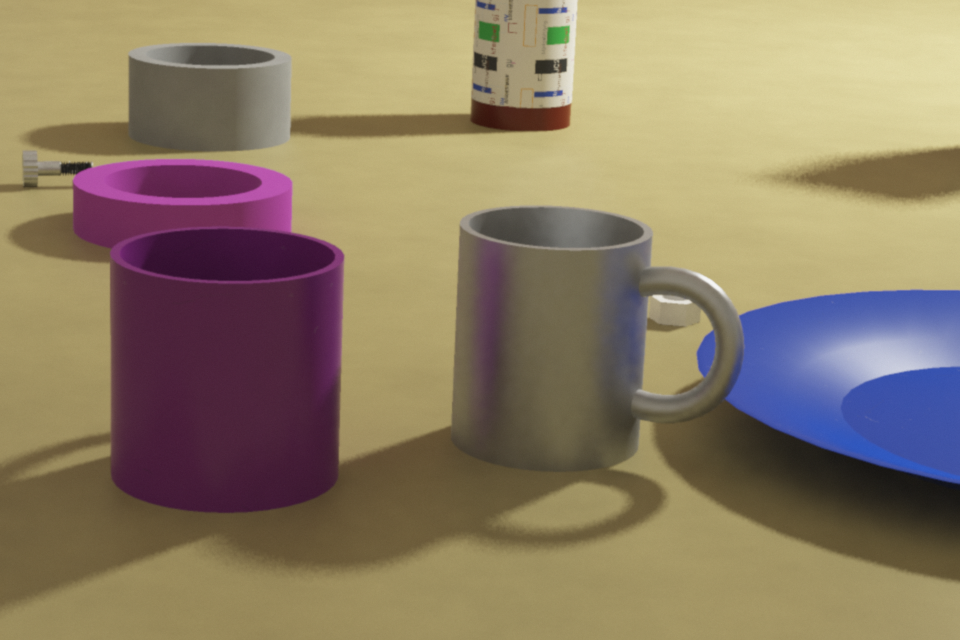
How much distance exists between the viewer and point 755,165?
4.158ft

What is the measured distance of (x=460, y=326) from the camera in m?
0.747

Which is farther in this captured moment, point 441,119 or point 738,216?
point 441,119

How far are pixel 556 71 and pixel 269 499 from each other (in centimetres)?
69.0

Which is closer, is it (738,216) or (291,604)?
(291,604)

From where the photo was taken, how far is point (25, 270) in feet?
3.162

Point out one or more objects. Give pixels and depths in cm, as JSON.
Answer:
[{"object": "bolt", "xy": [47, 168], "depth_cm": 112.4}, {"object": "mug", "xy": [225, 368], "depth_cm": 67.3}]

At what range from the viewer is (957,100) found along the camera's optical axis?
1.526 meters

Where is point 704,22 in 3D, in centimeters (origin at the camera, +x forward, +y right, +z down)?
(186.7, 19.4, -25.8)

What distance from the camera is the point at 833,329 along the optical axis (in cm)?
87.4

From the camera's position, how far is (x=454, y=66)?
1574mm

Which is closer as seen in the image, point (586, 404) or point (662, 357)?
point (586, 404)

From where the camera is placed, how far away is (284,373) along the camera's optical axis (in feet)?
2.232

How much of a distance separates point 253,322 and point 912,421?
264mm

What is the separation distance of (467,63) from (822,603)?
0.998 meters

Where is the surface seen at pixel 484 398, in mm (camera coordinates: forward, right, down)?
(739, 2, 27)

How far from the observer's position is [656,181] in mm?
1211

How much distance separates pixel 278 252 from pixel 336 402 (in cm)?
6.1
